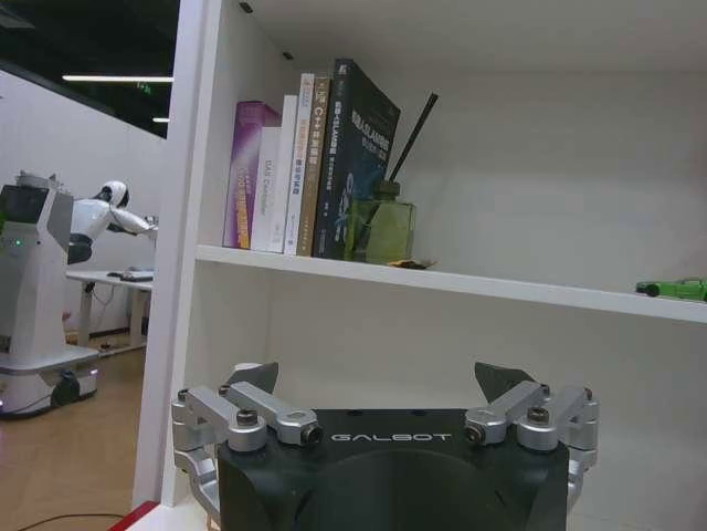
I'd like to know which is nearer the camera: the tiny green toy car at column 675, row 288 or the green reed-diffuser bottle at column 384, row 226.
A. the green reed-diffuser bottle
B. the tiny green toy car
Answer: B. the tiny green toy car
